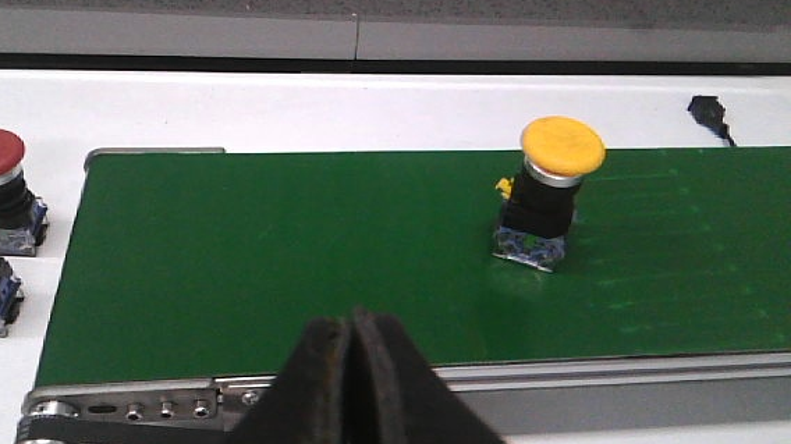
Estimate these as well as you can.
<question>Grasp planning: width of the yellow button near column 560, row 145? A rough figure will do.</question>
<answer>Approximately 0.04 m.</answer>
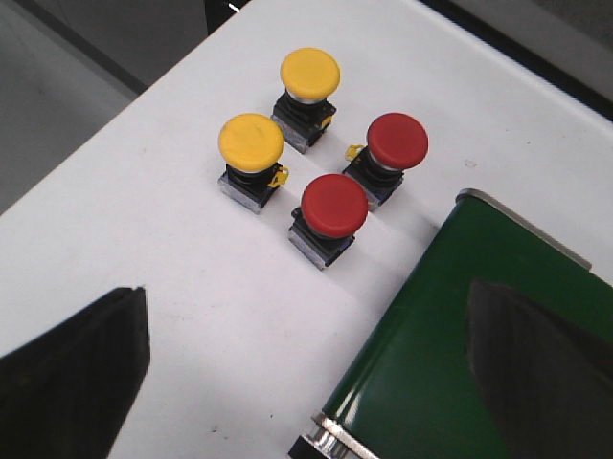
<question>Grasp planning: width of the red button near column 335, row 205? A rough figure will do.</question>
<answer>Approximately 0.04 m.</answer>
